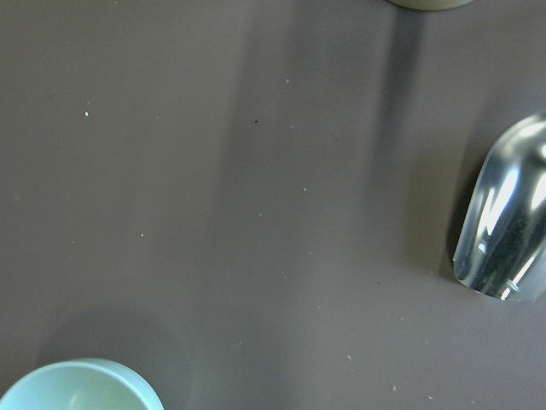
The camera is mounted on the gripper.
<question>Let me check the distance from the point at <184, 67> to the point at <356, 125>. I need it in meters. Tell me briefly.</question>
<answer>Straight-line distance, the point at <184, 67> to the point at <356, 125>: 0.156 m.</answer>
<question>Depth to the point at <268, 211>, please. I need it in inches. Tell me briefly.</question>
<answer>The point at <268, 211> lies at roughly 13.1 in from the camera.</answer>
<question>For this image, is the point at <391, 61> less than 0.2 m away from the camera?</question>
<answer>Nope</answer>
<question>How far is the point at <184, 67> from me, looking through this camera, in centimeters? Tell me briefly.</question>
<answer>Seen from the camera, the point at <184, 67> lies at a depth of 34.1 cm.</answer>
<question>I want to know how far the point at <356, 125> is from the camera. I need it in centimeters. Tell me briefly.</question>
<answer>Measured from the camera, the point at <356, 125> is 33.1 cm away.</answer>
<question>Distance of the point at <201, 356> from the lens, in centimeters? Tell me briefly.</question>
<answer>The point at <201, 356> has a depth from the camera of 33.1 cm.</answer>
